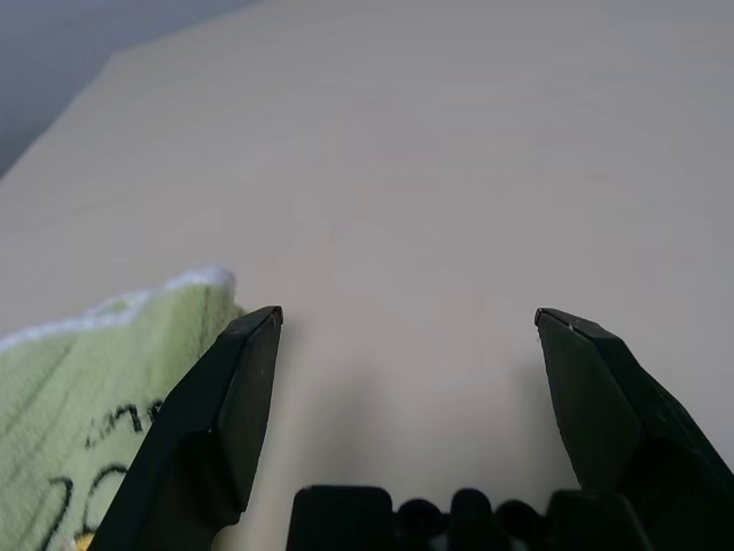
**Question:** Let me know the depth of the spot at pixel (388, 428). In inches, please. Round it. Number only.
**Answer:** 7

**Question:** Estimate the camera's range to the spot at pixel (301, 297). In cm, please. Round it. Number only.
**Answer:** 23

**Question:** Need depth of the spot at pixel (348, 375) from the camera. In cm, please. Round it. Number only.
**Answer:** 19

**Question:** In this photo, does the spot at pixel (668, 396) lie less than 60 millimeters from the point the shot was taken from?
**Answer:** No

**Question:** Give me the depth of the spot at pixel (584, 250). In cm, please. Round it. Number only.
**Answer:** 20

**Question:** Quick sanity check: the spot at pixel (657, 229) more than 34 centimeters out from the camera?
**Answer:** No

